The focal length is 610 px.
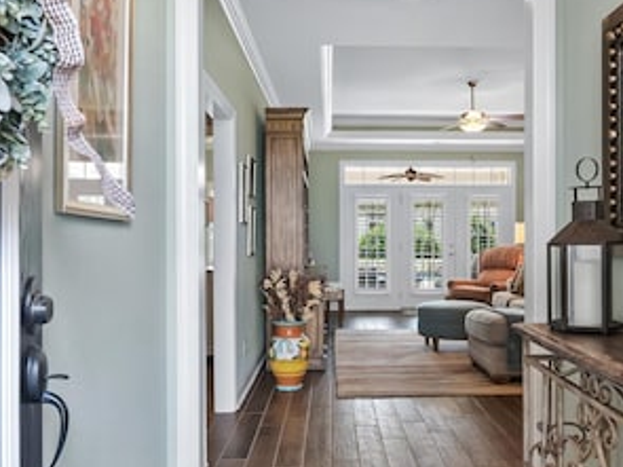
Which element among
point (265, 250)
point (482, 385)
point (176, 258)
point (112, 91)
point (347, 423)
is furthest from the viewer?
point (265, 250)

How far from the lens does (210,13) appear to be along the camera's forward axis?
140 inches

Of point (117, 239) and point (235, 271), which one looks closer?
point (117, 239)

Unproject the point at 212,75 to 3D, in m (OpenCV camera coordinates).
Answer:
(-0.56, -0.92, 3.57)

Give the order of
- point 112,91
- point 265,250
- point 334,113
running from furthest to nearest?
point 334,113 > point 265,250 > point 112,91

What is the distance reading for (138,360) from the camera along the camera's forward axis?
2.16 metres

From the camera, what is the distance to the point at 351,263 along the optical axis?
9937 millimetres

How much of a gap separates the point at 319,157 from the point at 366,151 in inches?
29.8

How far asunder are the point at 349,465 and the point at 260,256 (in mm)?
2821

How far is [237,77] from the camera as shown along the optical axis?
4438 millimetres

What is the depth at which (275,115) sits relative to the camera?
5.55 metres

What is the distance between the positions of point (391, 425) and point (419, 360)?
197cm

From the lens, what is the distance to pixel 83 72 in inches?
63.3

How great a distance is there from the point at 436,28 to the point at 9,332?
371 centimetres

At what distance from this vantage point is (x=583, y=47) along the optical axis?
2199mm

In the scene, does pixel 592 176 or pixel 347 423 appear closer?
pixel 592 176

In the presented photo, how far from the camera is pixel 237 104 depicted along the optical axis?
14.6 feet

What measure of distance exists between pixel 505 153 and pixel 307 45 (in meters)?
5.95

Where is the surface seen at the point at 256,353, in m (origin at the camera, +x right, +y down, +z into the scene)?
(-0.45, 1.02, 5.20)

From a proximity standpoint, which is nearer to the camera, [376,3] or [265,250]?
[376,3]

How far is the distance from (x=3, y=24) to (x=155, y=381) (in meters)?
1.80

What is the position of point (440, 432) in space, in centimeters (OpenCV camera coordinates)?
(79, 120, 361)
